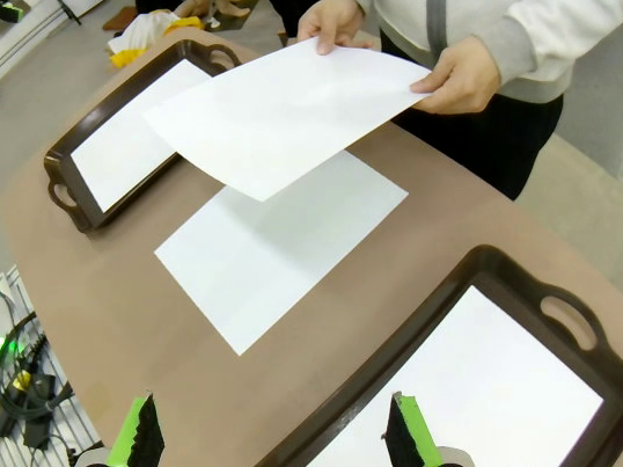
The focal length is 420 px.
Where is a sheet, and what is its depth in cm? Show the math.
Location: (248, 255)
Edges: (196, 304), (353, 157)
Apparent size = sqrt((353 - 196)^2 + (304 - 157)^2) = 215 px
Real size: about 29.2 cm
Depth = focal length * real size / apparent size = 420 * 29.2 / 215 = 57.0 cm
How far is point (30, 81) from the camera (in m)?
2.681
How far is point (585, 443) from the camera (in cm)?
33.6
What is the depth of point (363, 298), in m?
0.477
